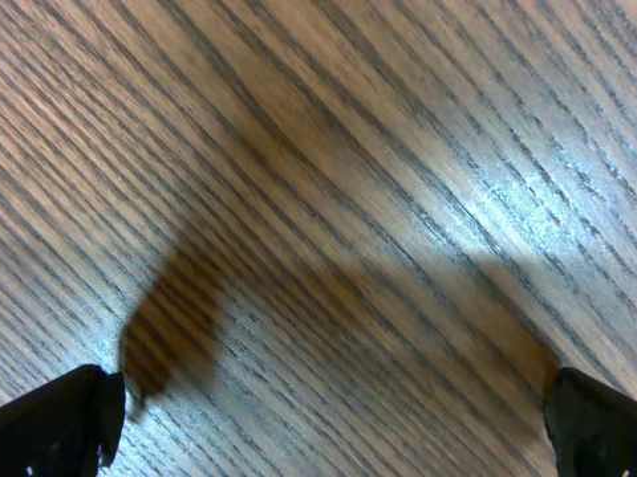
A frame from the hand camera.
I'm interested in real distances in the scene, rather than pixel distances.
The distance separating the spot at (105, 280) and the spot at (531, 217) is roughly 3.6 in.
The distance from the camera to the spot at (531, 217) is 3.4 in.
The distance from the camera to the spot at (105, 280) comes out to 3.7 in.
The picture puts the spot at (449, 308) at a depth of 3.6 in.
The spot at (49, 281) is at a depth of 3.8 in.
